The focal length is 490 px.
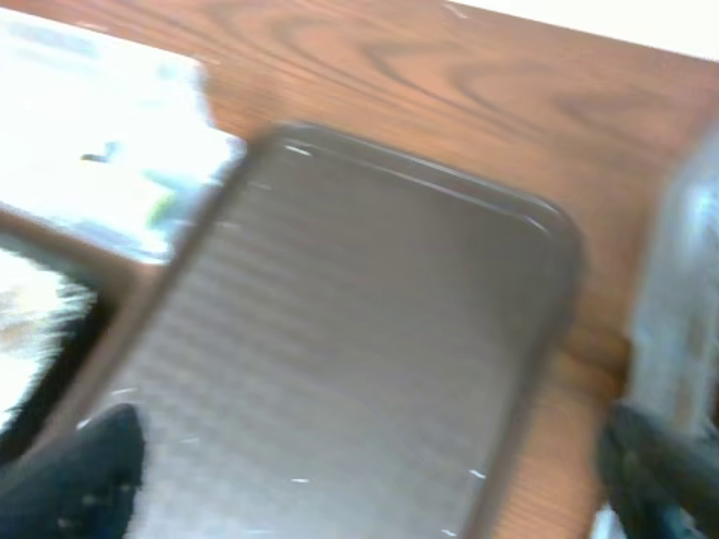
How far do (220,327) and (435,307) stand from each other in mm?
166

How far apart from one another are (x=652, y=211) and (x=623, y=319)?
0.10 meters

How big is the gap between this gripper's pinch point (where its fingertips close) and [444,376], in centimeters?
26.2

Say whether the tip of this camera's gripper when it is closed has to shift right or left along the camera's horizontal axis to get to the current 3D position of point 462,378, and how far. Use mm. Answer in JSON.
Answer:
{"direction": "right", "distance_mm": 72}

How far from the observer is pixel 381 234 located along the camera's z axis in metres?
0.40

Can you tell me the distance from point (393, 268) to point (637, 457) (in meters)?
0.30

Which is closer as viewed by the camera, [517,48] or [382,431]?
[382,431]

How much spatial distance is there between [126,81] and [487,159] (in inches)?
12.61

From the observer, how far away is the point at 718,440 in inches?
11.86

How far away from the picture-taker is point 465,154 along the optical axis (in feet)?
1.39

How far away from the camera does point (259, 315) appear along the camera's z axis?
1.249 feet

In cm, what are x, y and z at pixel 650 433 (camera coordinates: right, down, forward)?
(4.8, 2.7, 7.9)

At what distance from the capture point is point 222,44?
0.52 meters

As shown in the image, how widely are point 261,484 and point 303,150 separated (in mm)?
277

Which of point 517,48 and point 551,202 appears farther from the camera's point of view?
point 517,48

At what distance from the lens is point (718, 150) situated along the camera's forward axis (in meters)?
0.32

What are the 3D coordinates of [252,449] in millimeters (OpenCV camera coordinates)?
(-75, 126, 339)

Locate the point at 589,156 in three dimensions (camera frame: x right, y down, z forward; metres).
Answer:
(0.196, -0.097, 0.412)

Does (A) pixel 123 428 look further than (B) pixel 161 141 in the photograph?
No

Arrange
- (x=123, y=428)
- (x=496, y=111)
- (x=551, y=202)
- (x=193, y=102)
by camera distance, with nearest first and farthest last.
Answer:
(x=123, y=428)
(x=193, y=102)
(x=551, y=202)
(x=496, y=111)

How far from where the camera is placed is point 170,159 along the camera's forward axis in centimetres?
44.8

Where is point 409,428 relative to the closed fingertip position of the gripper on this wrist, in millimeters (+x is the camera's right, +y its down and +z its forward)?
(34, 75, 239)

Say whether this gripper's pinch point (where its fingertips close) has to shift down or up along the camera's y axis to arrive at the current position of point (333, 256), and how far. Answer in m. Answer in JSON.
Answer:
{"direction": "up", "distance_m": 0.045}

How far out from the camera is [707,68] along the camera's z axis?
435 millimetres

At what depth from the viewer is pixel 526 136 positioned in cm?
42.6

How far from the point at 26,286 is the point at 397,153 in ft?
1.11

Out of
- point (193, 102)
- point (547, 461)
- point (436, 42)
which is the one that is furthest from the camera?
point (436, 42)
